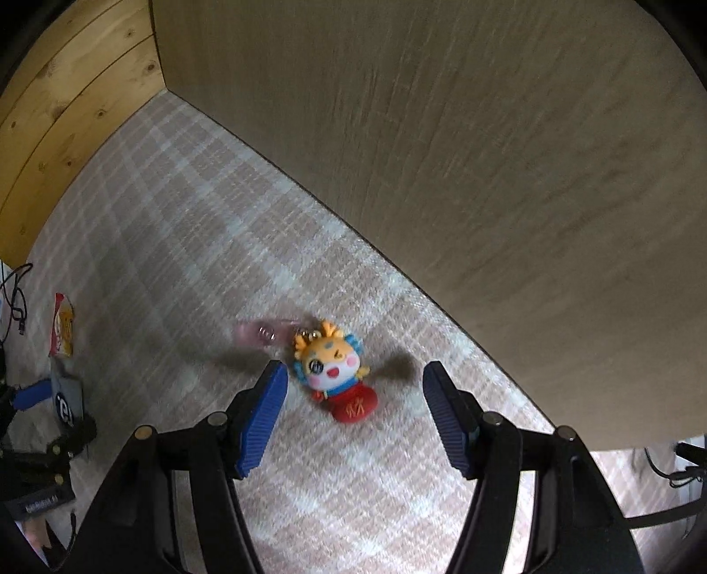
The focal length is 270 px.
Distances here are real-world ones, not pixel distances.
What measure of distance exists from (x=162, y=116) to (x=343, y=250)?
0.274 m

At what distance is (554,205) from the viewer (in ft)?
0.191

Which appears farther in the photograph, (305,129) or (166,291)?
(166,291)

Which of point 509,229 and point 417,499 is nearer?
point 509,229

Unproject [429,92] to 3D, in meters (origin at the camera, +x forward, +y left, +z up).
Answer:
(0.062, -0.022, 0.059)

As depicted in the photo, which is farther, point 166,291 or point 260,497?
point 166,291

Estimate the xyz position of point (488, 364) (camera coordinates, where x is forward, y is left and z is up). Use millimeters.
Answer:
(131, -73, -39)

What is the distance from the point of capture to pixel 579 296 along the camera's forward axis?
0.068 meters

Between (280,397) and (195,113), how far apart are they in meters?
0.266

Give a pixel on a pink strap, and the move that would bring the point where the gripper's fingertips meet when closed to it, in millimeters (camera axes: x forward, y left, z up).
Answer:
(256, 331), offset (8, 53, 16)

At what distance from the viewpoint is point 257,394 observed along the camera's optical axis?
8.9cm

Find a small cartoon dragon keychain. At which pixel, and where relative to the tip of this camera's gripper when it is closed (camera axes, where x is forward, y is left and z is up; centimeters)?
(336, 371), offset (-1.4, 0.9, 0.2)

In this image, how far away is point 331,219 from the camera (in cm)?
15.3

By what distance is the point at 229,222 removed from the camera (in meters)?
0.155

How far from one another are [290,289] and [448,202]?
9.1cm

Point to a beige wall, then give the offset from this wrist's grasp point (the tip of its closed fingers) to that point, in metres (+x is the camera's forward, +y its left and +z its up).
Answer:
(486,154), offset (-0.064, -0.037, 0.077)

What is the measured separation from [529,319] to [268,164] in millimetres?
178

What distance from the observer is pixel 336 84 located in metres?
0.082

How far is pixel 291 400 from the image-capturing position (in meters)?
0.128

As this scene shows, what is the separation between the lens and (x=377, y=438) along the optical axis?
0.123 meters
